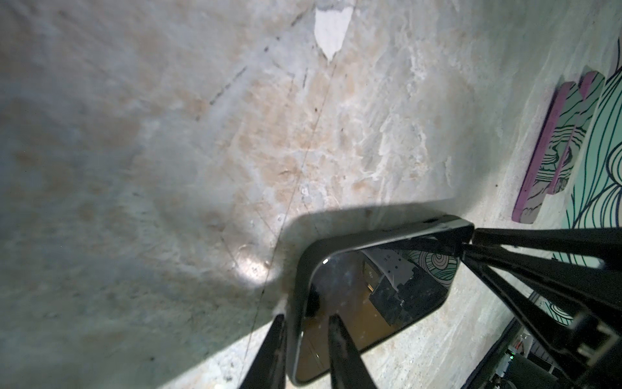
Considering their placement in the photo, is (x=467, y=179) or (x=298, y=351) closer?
(x=298, y=351)

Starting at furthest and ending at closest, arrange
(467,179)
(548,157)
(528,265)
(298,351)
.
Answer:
(548,157) > (467,179) > (528,265) > (298,351)

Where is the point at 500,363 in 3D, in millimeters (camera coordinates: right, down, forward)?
(313, 244, 349)

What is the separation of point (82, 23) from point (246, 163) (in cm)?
4.9

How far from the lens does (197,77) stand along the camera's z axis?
0.06 metres

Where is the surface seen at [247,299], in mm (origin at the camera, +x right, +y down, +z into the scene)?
(-24, 38, 91)

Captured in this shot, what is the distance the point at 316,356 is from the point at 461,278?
0.606 feet

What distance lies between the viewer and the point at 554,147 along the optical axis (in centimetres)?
24.2

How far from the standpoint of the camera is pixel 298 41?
0.08 m

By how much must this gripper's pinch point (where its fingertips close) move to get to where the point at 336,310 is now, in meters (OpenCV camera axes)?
(0.015, -0.003, 0.009)

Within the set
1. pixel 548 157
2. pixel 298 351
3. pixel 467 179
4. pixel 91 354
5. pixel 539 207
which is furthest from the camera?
pixel 539 207

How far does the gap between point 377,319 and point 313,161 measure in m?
0.09

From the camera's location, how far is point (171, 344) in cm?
7.9

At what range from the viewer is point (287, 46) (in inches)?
2.99

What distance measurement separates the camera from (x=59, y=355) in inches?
2.45

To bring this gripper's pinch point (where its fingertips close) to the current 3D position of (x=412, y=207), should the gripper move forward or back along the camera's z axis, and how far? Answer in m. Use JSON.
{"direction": "forward", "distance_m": 0.046}

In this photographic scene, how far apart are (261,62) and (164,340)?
0.10 m

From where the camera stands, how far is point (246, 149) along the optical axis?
77mm

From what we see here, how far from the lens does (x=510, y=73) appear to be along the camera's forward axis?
0.554 feet

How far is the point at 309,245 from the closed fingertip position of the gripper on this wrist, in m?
0.03

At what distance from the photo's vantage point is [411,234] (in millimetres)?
119

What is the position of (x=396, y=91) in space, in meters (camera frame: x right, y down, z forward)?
(0.045, -0.050, 0.109)

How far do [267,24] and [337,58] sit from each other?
0.098 ft

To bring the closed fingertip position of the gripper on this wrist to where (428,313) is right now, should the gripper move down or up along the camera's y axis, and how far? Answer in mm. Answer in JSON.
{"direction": "down", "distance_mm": 26}

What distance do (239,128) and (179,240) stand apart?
0.132ft

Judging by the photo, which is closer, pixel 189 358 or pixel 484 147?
pixel 189 358
